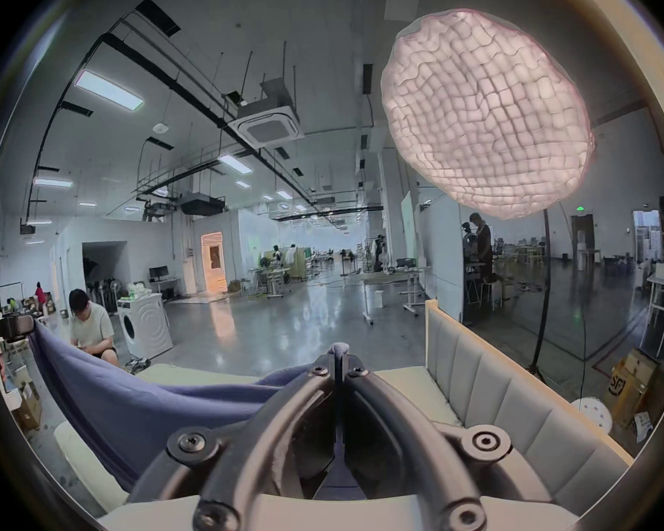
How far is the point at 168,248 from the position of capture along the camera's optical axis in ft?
19.015

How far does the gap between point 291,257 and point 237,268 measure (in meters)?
1.738

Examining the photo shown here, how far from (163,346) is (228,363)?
5.122ft

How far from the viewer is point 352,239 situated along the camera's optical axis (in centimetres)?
668.1

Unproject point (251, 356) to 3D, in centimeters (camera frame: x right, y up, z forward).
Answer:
(-102.5, -115.0, 236.2)

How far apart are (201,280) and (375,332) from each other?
232.94 inches

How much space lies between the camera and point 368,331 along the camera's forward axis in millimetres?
2830

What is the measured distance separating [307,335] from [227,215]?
16.310 ft

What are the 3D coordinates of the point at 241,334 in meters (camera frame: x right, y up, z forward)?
(-1.486, -1.112, 3.095)

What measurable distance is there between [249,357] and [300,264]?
13.010ft

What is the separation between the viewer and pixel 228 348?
2.590m

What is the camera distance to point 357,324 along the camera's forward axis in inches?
124.04

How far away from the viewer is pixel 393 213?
328.8 centimetres

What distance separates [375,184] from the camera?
19.091 feet

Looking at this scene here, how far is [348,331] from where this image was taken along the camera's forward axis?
291.3cm

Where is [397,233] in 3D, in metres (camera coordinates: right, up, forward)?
(1.082, 0.528, 3.314)

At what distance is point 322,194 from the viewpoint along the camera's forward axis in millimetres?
6315

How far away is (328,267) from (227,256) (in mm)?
3224
